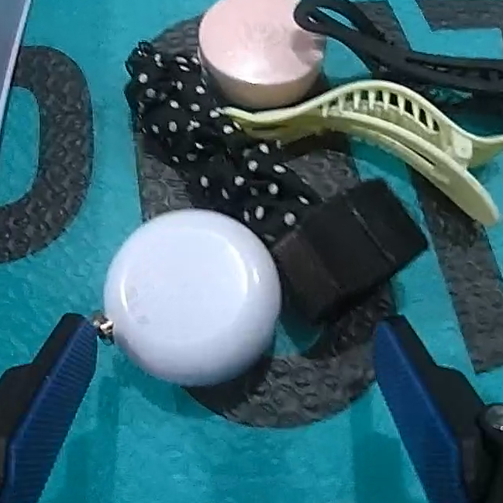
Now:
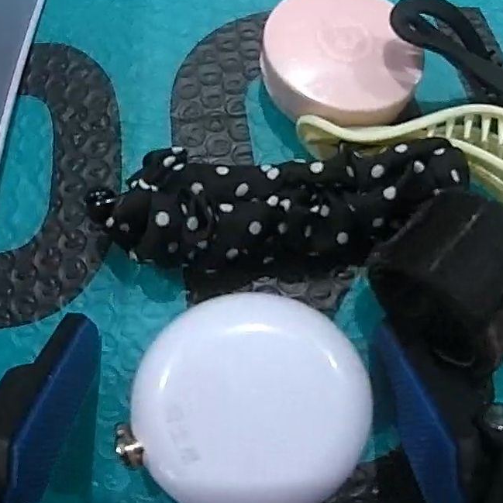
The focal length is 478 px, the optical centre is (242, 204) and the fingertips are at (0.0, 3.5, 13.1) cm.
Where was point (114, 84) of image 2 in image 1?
[86, 75]
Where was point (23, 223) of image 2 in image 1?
[18, 183]
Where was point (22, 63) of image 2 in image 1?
[13, 64]
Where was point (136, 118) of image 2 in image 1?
[104, 101]
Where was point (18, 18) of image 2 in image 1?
[9, 30]
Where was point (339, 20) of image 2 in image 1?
[256, 18]
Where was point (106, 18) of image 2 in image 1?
[78, 23]
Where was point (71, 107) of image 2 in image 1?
[53, 94]
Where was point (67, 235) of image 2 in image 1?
[52, 189]
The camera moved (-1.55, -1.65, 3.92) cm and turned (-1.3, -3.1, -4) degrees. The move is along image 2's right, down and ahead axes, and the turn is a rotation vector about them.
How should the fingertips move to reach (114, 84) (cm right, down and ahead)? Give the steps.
In image 1: (86, 75)
Lens distortion: too large to triangulate
Estimated depth ≈ 15.8 cm
Right of the camera ≈ -4.4 cm
Down from the camera ≈ -4.2 cm
Offset = (right, down, depth) − fingertips = (-4.4, -4.2, 15.8) − (0.0, 3.5, 13.1) = (-4.4, -7.7, 2.7) cm
Between the fingers? no
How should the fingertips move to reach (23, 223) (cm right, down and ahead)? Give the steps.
In image 1: (18, 183)
Lens distortion: too large to triangulate
Estimated depth ≈ 14.0 cm
Right of the camera ≈ -6.9 cm
Down from the camera ≈ 0.6 cm
Offset = (right, down, depth) − fingertips = (-6.9, 0.6, 14.0) − (0.0, 3.5, 13.1) = (-6.9, -2.9, 0.9) cm
Between the fingers? no
